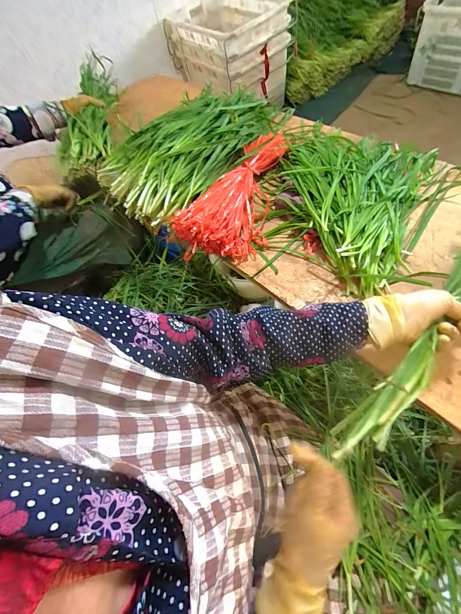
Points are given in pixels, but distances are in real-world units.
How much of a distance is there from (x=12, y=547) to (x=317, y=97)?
2.463 metres

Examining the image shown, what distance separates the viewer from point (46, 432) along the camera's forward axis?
14.5 cm

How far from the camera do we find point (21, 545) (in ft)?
0.342

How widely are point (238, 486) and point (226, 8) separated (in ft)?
7.804

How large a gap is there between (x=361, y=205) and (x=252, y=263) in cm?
21.6

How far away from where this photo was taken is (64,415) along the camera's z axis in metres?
0.154

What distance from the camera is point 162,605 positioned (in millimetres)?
157

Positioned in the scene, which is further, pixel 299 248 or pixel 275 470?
pixel 299 248

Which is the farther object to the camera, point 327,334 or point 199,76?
point 199,76

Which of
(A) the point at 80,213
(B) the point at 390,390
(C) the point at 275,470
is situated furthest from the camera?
(A) the point at 80,213

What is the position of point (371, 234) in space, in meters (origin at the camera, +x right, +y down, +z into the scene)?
(0.230, -0.119, 0.422)

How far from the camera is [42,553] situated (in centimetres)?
10.8

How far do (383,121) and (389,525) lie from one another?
2.047m

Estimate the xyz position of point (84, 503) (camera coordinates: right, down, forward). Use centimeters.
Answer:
(-7.6, 10.2, 13.4)

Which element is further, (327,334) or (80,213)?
(80,213)

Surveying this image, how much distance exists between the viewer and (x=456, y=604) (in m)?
0.373

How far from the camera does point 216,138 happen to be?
0.615 meters

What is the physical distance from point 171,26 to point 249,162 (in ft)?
5.108

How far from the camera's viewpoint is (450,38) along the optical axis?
1.468 meters

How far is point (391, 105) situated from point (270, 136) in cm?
163.7

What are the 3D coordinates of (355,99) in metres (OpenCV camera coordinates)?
(0.890, -1.479, 1.838)

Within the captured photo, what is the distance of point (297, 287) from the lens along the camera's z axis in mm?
476

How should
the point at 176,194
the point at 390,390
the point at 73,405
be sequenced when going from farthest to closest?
the point at 176,194
the point at 390,390
the point at 73,405
